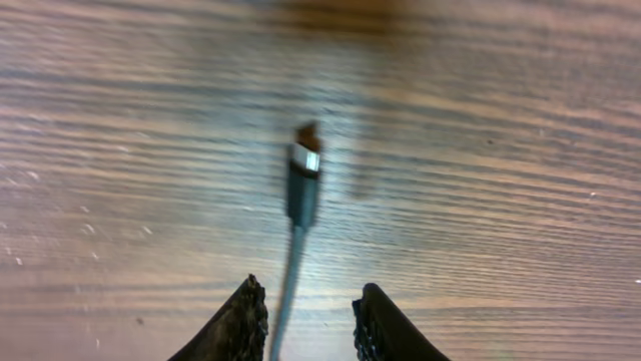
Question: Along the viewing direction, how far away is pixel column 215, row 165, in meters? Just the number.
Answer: 0.101

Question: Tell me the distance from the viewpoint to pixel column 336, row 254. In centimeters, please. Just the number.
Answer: 12.7

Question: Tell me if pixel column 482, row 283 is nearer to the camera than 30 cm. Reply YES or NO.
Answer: YES

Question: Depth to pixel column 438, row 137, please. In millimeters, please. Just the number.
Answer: 91

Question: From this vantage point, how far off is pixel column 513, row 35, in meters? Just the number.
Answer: 0.073

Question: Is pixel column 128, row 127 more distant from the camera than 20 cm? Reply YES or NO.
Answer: NO

